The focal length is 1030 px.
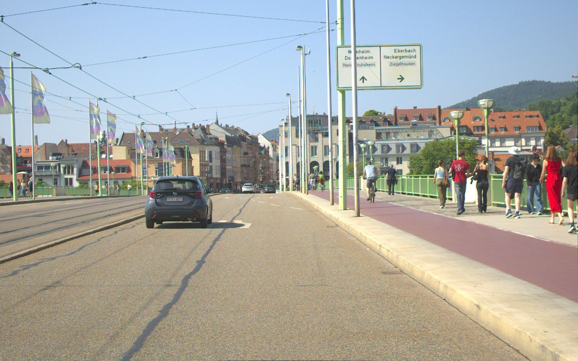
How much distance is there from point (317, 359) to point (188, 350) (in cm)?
115

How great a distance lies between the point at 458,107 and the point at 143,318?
99.3ft

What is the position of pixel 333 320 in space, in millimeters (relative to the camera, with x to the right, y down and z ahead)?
(459, 1422, 10260)

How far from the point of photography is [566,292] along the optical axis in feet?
35.2

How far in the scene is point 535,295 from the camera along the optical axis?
10.6 meters

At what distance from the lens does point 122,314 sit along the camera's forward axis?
1076 cm

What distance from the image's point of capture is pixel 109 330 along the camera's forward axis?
32.3ft

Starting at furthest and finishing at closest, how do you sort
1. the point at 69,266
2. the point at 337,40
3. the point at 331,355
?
the point at 337,40 > the point at 69,266 > the point at 331,355

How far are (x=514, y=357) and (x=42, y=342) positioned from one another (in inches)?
158

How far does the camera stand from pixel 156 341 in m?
9.04

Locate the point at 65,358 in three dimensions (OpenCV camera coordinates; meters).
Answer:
(-1.76, 1.43, 8.16)

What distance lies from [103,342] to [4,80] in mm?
62822

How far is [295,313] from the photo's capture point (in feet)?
35.5

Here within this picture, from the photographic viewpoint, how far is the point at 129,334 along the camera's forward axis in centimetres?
945

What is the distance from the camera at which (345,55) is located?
36261 mm

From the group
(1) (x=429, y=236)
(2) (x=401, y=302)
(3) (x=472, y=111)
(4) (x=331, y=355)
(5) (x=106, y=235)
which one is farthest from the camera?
(3) (x=472, y=111)

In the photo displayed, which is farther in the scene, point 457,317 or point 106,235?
point 106,235

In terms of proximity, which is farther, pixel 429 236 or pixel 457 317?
pixel 429 236

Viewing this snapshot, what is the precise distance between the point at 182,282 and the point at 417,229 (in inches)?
352

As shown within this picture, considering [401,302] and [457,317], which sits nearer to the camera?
[457,317]

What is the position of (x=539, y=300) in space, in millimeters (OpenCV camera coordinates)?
(2486, 1215, 10160)

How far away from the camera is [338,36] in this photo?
42.9m

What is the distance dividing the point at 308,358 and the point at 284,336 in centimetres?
117
